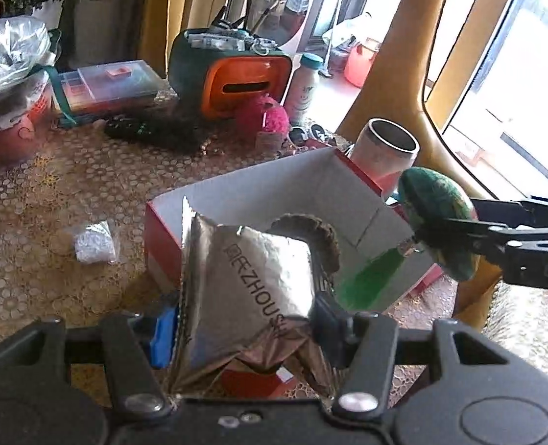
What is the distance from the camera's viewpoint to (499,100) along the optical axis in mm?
2079

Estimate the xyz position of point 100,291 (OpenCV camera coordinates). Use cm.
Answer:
(-19.0, 7.7, 36.5)

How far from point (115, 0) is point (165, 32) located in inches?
12.61

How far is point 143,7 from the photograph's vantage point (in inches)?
51.19

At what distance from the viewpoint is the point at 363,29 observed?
2429mm

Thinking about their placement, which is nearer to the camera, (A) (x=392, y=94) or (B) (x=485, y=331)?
(B) (x=485, y=331)

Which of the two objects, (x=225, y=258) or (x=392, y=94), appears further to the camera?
(x=392, y=94)

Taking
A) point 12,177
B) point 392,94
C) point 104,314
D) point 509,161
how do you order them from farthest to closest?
point 509,161, point 392,94, point 12,177, point 104,314

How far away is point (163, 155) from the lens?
0.550 meters

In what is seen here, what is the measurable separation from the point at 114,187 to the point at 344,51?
245.8 centimetres

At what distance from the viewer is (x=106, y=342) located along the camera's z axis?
0.254ft

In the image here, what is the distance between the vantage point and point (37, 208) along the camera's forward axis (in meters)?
0.409

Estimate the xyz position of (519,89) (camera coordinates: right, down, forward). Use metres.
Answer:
(1.744, -0.912, 2.012)

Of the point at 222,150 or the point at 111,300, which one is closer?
the point at 111,300

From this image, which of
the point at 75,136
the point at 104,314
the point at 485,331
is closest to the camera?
the point at 104,314

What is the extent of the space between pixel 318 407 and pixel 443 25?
1.077 metres

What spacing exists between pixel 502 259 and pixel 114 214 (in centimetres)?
43.3

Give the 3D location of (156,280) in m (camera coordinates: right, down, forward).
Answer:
(-0.128, 0.064, 0.383)

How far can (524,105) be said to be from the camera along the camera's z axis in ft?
6.684

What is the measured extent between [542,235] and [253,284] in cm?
14.3

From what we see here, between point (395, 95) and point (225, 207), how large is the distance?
2.314ft

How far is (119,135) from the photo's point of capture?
54.5 centimetres

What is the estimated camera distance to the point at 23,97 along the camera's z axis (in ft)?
1.307
